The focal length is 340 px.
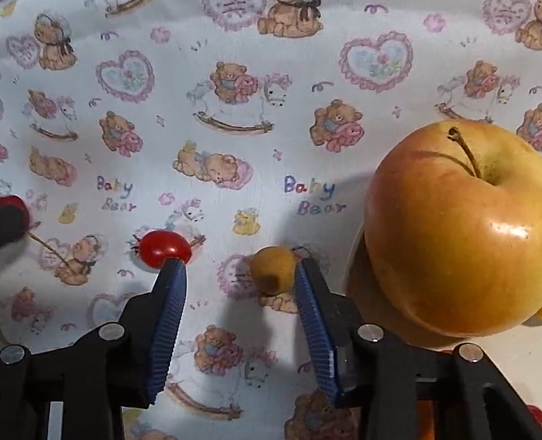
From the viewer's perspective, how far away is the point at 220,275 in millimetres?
178

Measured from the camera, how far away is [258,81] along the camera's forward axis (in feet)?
0.52

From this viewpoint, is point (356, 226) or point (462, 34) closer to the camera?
point (462, 34)

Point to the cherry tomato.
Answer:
[165, 246]

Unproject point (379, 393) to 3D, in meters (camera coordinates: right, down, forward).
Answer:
(0.022, 0.036, 0.061)

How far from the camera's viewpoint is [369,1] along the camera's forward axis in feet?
0.40

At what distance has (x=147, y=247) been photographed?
17.1 centimetres

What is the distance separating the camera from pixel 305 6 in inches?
5.05

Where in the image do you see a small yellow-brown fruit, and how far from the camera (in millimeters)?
(273, 269), 158 millimeters

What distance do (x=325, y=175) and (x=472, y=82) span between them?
102mm

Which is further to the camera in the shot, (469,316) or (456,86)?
(456,86)

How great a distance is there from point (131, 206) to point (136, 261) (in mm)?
45

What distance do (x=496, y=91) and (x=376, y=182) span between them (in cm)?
10.5

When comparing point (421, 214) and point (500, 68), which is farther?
point (500, 68)

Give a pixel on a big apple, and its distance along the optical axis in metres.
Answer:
[463,232], 0.092 metres

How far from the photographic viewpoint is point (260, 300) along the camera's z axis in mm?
167

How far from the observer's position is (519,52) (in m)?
0.13

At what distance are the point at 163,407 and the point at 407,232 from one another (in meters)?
0.13

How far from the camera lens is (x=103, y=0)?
4.93 inches

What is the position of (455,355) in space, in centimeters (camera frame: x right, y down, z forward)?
(4.6, 3.4, 7.1)
